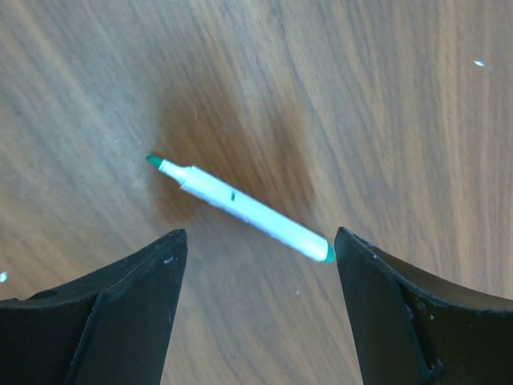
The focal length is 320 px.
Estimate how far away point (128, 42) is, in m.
0.133
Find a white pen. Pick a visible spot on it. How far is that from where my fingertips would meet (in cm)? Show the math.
Where the fingertips would meet: pixel (259, 235), depth ≈ 14.9 cm
White pen: pixel (193, 180), depth ≈ 15.2 cm
Ahead = object depth - fingertip depth = 15.2 - 14.9 = 0.3 cm
Right of the fingertips ≈ -3.2 cm
Down from the fingertips ≈ -2.6 cm
Straight-line distance = √(ahead² + right² + down²) = √(0.3² + (-3.2)² + (-2.6)²) = 4.1 cm
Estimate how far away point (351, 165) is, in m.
0.170
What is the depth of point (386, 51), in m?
0.152
